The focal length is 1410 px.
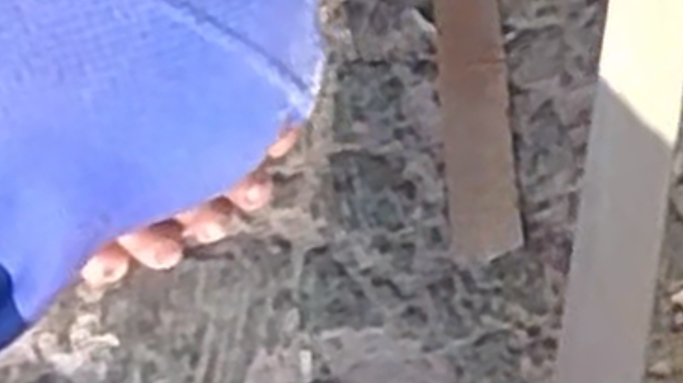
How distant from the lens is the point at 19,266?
289mm

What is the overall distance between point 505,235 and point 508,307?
3.1cm

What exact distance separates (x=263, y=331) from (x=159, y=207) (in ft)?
1.078

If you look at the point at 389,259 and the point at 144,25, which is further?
the point at 389,259

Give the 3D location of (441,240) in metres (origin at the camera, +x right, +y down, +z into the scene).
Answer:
(0.043, 0.021, 0.610)

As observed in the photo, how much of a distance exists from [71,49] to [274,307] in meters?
0.376

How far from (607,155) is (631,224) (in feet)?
0.076

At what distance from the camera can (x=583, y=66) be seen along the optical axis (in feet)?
2.050

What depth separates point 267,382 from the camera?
1.976ft

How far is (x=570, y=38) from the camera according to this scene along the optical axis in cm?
62.7

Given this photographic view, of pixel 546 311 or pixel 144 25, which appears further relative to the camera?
pixel 546 311

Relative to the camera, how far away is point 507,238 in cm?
60.8

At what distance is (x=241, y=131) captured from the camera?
0.925 ft

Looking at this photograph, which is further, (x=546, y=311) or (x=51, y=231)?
(x=546, y=311)

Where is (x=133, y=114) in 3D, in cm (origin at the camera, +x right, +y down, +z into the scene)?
(-3.7, -1.4, 25.4)

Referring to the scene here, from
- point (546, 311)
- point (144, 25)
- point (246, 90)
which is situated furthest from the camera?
point (546, 311)

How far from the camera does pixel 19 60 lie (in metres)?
0.238

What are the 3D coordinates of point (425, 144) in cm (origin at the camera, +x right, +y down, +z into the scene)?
(3.7, -2.1, 62.1)

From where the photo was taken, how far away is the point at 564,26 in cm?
62.8

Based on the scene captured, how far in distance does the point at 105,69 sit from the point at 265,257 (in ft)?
1.218

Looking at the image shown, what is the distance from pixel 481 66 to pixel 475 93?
0.013 metres

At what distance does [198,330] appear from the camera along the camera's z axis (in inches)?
23.95

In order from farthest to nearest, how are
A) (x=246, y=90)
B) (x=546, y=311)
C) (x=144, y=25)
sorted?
1. (x=546, y=311)
2. (x=246, y=90)
3. (x=144, y=25)
